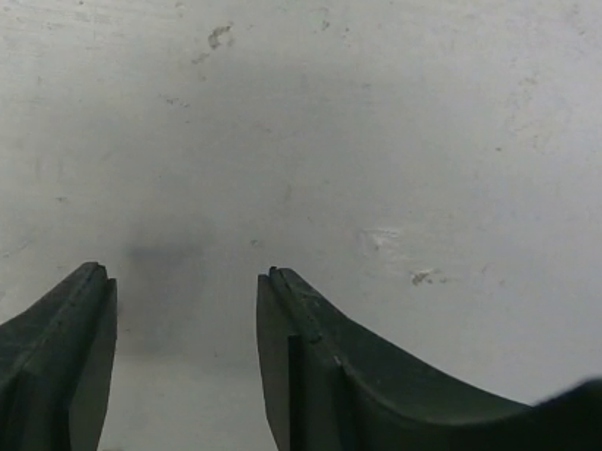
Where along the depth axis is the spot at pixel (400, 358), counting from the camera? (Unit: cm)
9.5 centimeters or so.
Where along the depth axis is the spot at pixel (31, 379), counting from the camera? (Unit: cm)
7.7 centimeters or so.
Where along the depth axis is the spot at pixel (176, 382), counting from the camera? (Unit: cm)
18.1 centimeters or so.
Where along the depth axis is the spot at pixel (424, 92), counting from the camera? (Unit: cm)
17.7 centimeters or so.
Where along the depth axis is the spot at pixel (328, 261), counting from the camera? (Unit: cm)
18.3 centimeters or so.
